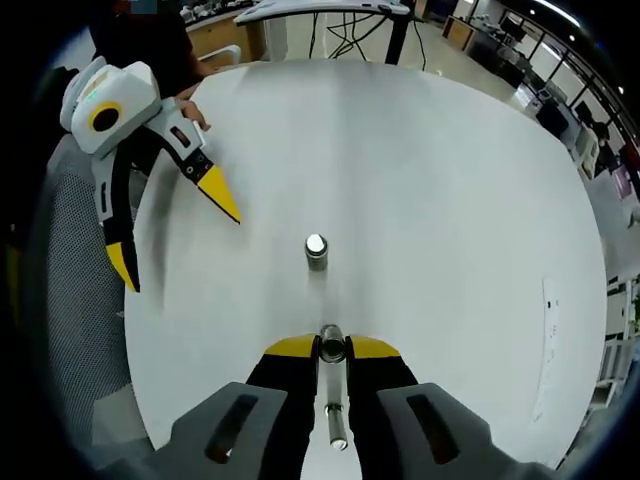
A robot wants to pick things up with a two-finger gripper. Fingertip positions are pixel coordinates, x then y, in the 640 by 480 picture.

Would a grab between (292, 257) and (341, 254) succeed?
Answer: Yes

